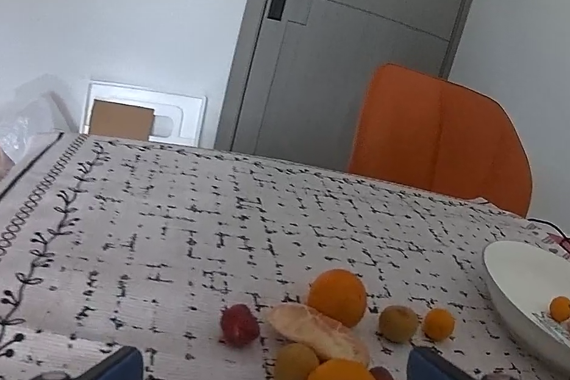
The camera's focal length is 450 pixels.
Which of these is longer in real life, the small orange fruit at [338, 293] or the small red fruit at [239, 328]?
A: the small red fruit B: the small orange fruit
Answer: B: the small orange fruit
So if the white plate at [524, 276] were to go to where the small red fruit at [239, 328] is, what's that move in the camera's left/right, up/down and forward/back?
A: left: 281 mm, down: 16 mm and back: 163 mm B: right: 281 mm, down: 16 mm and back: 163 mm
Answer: A: left: 281 mm, down: 16 mm and back: 163 mm
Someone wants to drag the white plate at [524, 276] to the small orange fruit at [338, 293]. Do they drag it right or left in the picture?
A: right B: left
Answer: B: left
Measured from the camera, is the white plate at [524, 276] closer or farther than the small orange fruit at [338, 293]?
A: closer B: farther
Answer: B: farther
